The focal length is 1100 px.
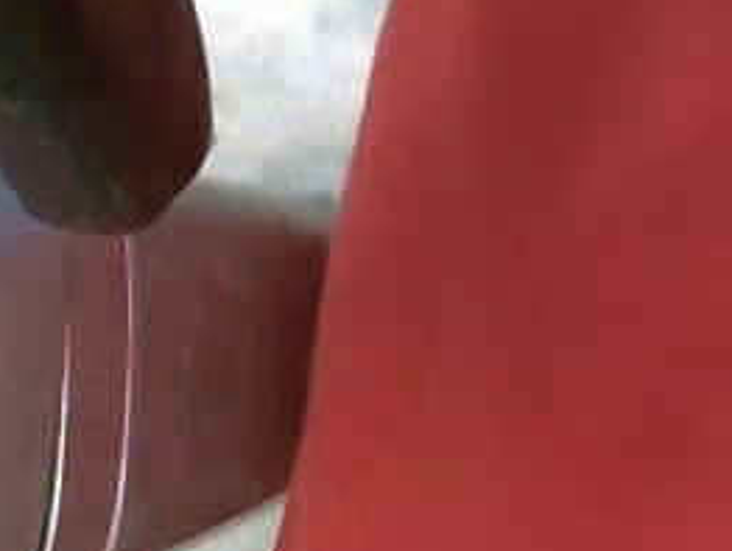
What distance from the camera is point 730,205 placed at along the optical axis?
0.093 metres

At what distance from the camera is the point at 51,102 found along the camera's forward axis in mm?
72

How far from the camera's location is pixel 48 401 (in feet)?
0.547

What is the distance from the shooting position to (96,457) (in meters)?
0.176

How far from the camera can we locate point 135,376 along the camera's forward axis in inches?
7.19

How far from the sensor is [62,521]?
0.170 meters
